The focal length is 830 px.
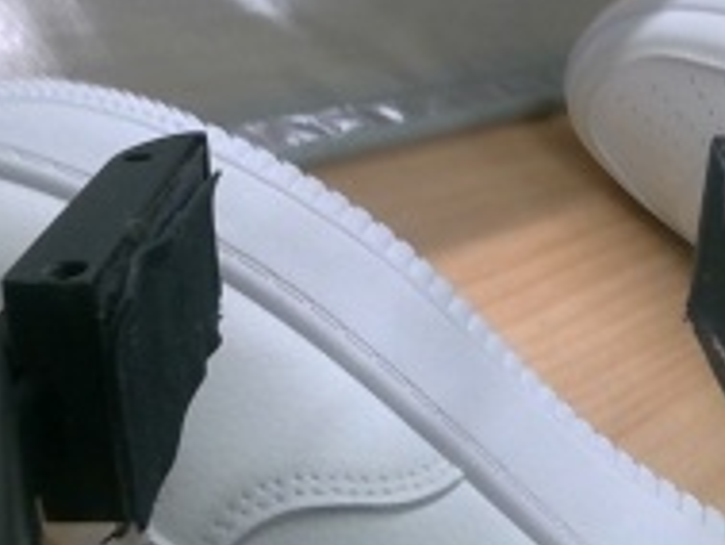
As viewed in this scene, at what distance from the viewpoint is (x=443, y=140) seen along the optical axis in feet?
1.176

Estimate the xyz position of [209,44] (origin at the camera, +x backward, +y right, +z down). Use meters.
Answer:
(-0.353, -0.065, -0.098)

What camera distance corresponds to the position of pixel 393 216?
0.318m

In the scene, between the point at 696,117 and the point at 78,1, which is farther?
the point at 78,1

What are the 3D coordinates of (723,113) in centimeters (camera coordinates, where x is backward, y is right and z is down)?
(-30.4, 13.7, -6.0)

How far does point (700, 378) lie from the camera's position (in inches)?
12.02

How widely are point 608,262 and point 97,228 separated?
0.283 m

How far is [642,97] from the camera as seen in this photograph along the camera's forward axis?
1.057 feet

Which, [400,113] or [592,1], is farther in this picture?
[592,1]

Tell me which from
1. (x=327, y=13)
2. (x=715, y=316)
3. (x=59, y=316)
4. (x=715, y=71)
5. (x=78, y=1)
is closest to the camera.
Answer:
(x=59, y=316)

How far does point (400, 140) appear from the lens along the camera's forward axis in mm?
348

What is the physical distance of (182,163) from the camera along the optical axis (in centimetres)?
9.8

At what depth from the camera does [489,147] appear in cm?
36.4

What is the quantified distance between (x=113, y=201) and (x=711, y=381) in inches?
10.71

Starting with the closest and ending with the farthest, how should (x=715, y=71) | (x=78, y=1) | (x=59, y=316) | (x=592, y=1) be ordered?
(x=59, y=316) → (x=715, y=71) → (x=78, y=1) → (x=592, y=1)

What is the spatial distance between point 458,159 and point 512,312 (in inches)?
3.22

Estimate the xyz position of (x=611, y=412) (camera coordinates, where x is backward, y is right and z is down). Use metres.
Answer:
(-0.283, 0.085, 0.047)

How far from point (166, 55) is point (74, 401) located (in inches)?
11.36

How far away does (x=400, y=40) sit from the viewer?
40.1cm

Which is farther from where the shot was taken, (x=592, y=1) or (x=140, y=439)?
(x=592, y=1)

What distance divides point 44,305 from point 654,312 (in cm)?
28.7

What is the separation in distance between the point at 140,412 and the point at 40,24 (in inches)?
11.55

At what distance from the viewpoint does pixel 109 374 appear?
0.248 ft
